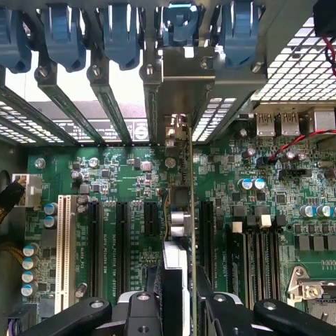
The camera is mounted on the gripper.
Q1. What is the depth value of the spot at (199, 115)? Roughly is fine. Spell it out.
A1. Fourteen centimetres

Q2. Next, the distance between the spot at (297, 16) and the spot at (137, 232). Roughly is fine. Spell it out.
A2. Sixteen centimetres

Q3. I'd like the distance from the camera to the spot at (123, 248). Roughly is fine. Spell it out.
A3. Twenty centimetres

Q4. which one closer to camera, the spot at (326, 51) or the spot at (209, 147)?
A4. The spot at (326, 51)

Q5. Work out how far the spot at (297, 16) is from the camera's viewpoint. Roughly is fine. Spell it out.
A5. Ten centimetres

